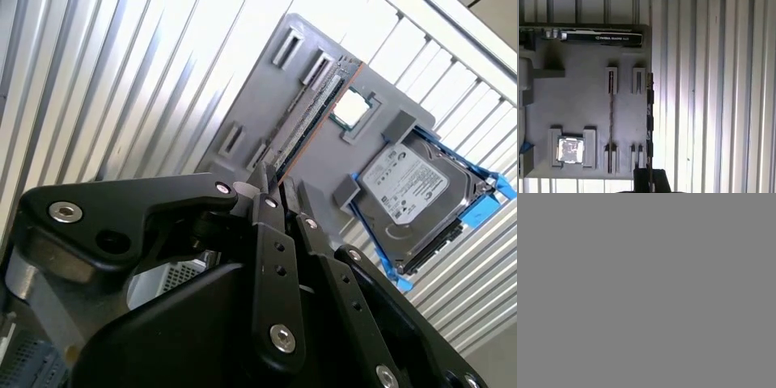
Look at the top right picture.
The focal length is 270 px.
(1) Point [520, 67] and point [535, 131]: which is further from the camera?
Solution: point [535, 131]
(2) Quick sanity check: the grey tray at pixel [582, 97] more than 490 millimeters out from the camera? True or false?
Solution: False
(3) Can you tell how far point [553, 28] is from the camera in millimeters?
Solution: 289
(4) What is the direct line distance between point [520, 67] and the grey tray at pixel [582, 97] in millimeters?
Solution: 146
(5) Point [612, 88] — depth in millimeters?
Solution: 350
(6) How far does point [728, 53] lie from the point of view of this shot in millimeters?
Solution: 382
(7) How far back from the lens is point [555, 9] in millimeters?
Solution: 361
